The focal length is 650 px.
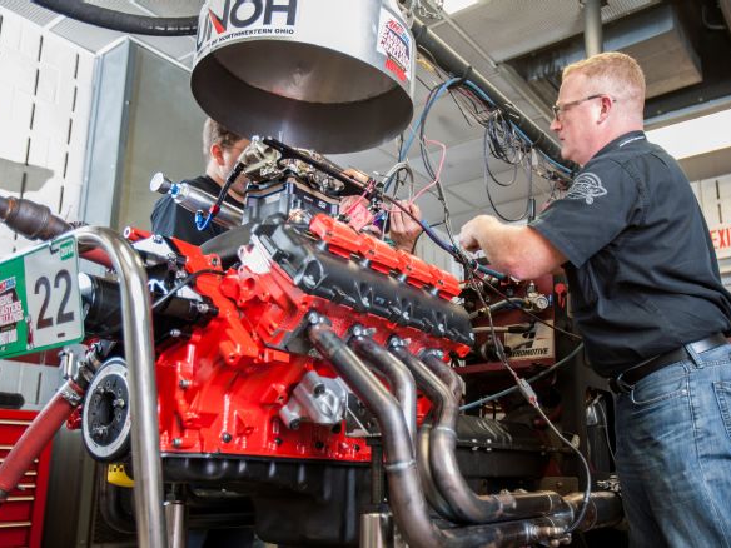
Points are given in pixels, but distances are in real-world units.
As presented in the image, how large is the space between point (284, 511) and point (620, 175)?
4.07ft

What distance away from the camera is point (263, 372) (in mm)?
1505

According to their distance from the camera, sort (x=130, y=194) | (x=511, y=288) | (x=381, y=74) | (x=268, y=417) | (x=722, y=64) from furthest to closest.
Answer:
(x=722, y=64) → (x=130, y=194) → (x=511, y=288) → (x=381, y=74) → (x=268, y=417)

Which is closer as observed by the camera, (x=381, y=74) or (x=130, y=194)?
(x=381, y=74)

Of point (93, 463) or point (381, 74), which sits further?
point (93, 463)

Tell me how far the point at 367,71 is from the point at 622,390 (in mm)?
1144

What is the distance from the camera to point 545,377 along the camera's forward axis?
2.91m

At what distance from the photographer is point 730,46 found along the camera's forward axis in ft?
15.4

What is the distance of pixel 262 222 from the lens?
161 cm

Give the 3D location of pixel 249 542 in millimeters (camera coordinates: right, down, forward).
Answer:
(-393, 913, 2235)

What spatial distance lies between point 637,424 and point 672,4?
357 cm

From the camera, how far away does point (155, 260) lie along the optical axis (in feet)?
4.52

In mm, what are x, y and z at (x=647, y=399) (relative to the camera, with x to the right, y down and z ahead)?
(737, 328, 1690)

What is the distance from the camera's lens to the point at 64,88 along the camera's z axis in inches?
171

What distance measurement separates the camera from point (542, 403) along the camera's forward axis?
3.05m

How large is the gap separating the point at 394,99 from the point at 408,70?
0.47ft

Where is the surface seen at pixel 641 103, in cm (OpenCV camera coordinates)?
(85, -53, 200)

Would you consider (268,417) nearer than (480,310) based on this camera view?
Yes

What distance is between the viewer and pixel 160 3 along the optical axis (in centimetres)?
419

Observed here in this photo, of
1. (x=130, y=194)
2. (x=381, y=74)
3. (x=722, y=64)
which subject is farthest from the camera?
(x=722, y=64)

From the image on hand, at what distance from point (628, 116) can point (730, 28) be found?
10.0 ft

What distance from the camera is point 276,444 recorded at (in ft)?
5.00

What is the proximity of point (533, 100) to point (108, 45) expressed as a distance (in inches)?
126
